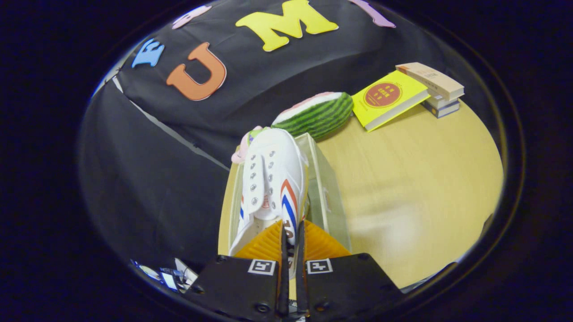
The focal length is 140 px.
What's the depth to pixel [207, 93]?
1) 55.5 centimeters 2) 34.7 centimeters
1
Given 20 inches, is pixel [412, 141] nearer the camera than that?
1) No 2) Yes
2
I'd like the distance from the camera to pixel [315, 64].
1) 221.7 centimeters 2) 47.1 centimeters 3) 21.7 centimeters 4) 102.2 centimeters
2
